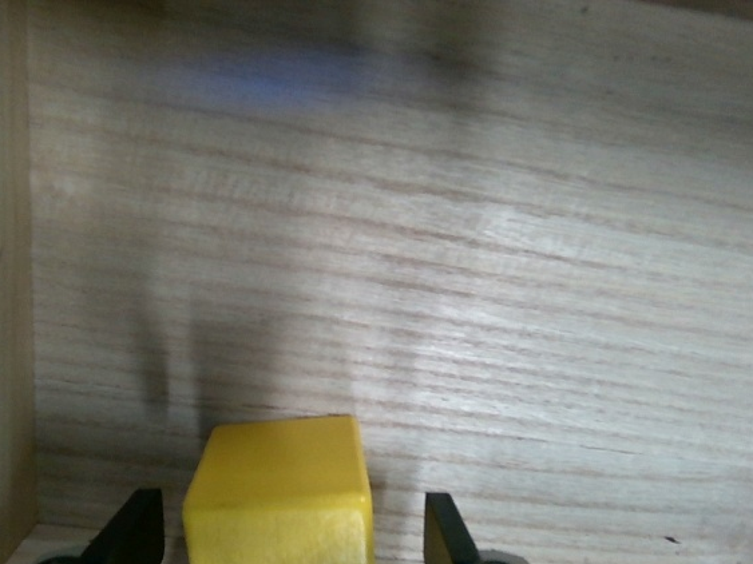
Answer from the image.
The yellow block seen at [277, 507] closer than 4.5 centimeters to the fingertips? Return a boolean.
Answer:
true
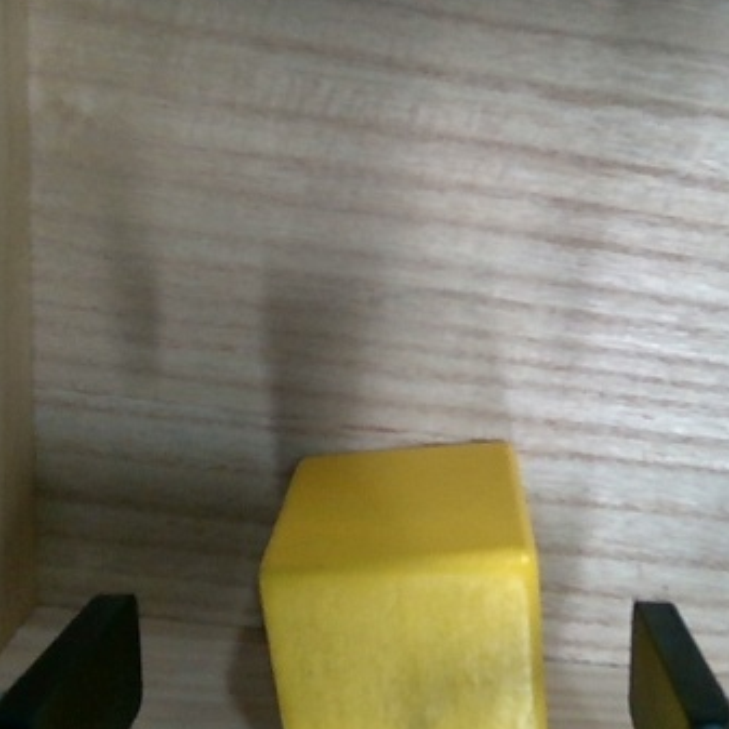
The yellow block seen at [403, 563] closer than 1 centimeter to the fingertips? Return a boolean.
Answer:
false
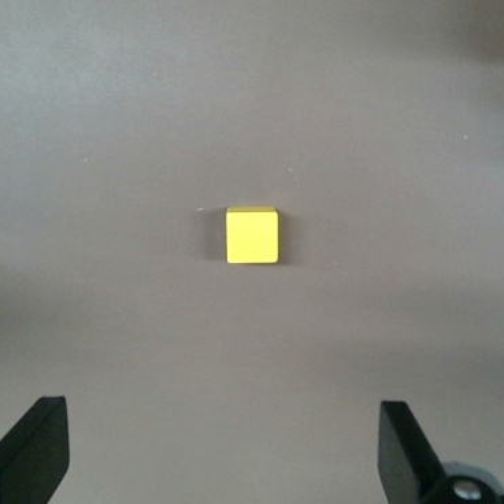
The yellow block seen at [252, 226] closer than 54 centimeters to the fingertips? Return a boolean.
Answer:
true
